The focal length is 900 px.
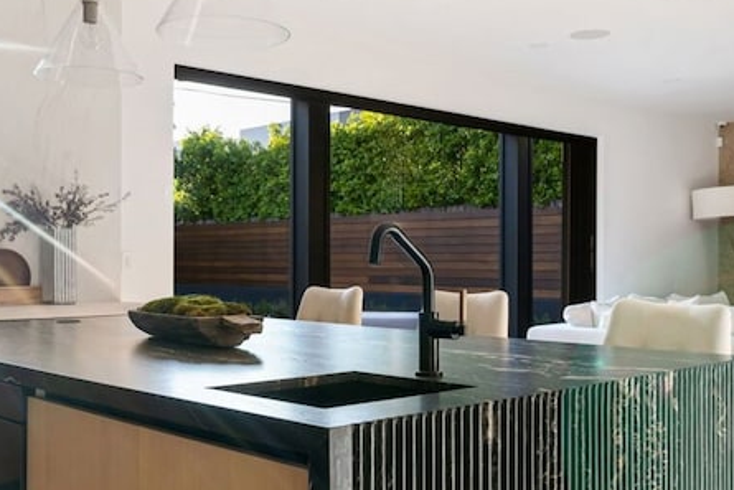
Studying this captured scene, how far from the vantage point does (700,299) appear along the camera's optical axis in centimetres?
683

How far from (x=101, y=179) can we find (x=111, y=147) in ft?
0.61

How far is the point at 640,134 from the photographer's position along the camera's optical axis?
909cm

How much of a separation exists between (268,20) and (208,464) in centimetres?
167

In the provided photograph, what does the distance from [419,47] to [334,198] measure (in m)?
1.23

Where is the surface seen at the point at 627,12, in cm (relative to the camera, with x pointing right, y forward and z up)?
(157, 556, 141)

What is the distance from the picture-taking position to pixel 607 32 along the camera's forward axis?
6027 millimetres

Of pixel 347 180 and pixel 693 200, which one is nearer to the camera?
pixel 347 180

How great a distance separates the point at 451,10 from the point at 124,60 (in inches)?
108

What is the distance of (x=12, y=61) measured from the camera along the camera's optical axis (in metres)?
4.50

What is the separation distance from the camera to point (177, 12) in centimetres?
254

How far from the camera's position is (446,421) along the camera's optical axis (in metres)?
1.25

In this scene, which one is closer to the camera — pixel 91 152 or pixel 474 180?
pixel 91 152

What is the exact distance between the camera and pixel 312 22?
223 inches

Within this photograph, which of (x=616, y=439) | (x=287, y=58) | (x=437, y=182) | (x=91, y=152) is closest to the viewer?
(x=616, y=439)

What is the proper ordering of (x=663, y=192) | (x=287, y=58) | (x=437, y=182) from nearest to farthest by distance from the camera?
(x=287, y=58) < (x=437, y=182) < (x=663, y=192)

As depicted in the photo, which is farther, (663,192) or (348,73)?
(663,192)

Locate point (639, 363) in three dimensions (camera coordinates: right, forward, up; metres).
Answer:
(0.54, 1.81, -0.23)

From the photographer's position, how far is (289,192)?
614 cm

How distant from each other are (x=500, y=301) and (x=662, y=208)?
21.3ft

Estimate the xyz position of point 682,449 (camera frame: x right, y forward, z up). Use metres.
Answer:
(0.59, 1.72, -0.38)

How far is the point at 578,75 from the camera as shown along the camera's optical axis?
24.2 ft

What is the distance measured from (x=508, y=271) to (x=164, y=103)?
390 centimetres
